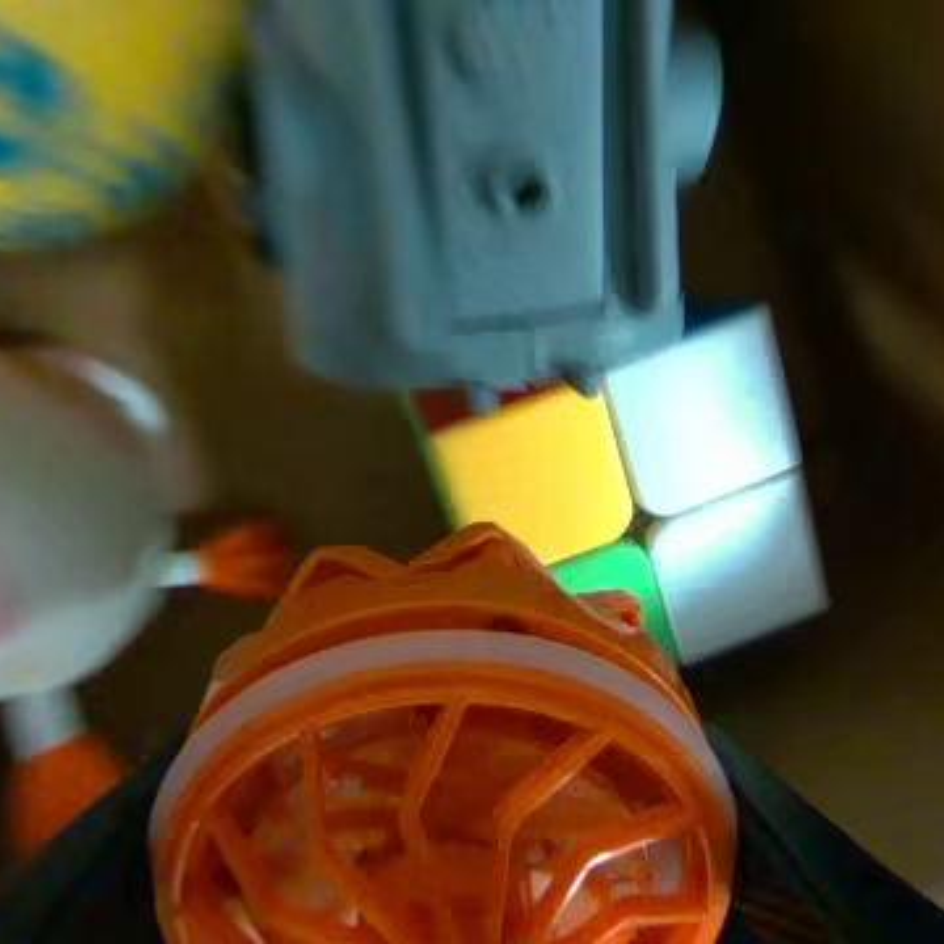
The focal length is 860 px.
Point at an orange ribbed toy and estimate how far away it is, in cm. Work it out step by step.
Pixel: (447, 777)
Edge pixels: (192, 734), (701, 734)
Span in the image = 701 - 192 = 509 px
True span ~ 4.6 cm
Depth = focal length * true span / span in the image = 860 * 4.6 / 509 = 7.8 cm
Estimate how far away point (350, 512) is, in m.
0.161
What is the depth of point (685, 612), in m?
0.129
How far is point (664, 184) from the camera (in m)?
0.090
